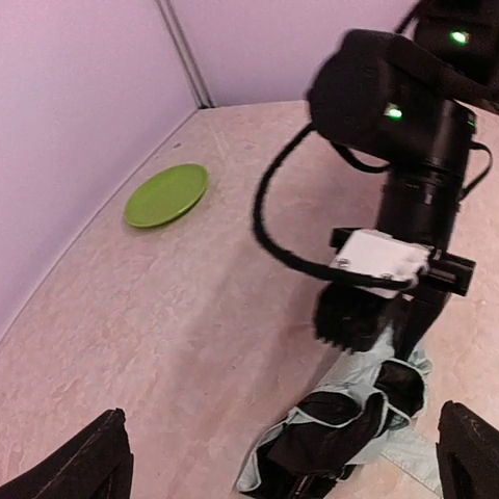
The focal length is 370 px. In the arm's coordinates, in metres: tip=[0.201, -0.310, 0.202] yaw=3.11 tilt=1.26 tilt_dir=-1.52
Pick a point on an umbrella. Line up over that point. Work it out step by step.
Umbrella: at (345, 430)
Spot straight below the gripper: (350, 498)
Offset right in the image ≈ 0.006 m
Offset up in the image ≈ 0.040 m
Image right, in the arm's axes = (cos(yaw), sin(yaw)) = (cos(3.11), sin(3.11)) = (-1.000, 0.032)
Image up, in the arm's axes = (-sin(yaw), cos(yaw)) = (-0.032, -1.000)
Move = offset right · image right + offset up · image up = 0.006 · (-1.000, 0.032) + 0.040 · (-0.032, -1.000) = (-0.007, -0.040) m
Goal = tip + move = (0.201, -0.310) + (-0.007, -0.040) = (0.194, -0.350) m
Distance to move = √((-0.007)² + (-0.040)²) = 0.041 m
Already lined up (within 0.02 m)? 0.041 ≥ 0.02, so no
